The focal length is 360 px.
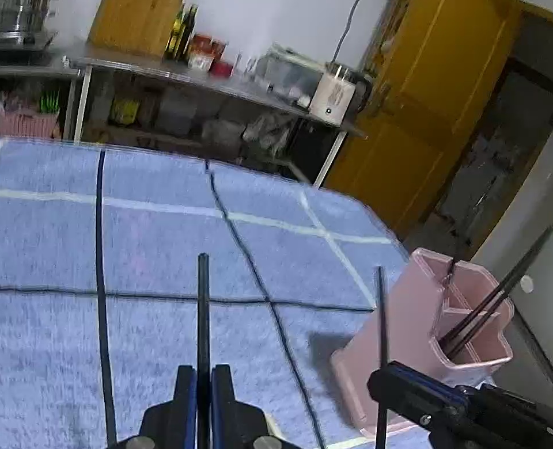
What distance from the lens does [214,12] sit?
4.473ft

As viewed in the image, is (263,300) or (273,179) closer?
(263,300)

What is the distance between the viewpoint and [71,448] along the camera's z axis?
16.0 centimetres

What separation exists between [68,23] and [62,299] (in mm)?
1445

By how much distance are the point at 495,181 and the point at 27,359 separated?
449.6 centimetres

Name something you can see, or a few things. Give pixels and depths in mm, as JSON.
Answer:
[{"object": "blue checked cloth", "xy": [22, 326], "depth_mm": 208}, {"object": "yellow door", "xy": [425, 79], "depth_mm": 1526}]

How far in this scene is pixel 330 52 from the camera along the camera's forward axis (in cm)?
167.1

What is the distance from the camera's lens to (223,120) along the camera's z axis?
1597 mm

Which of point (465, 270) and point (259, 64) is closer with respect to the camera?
point (465, 270)

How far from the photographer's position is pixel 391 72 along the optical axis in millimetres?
1447

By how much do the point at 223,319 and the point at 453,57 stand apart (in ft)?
5.91

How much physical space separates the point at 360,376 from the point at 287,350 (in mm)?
74

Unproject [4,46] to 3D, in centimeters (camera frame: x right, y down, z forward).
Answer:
(-77.2, -60.3, 75.3)

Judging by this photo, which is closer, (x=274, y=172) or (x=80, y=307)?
(x=80, y=307)

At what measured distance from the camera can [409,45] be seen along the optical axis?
139.0cm

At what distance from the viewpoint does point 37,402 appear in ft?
0.56

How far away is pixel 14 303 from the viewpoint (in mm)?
220

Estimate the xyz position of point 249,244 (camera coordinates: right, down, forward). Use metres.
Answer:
(-0.032, 0.025, 0.429)
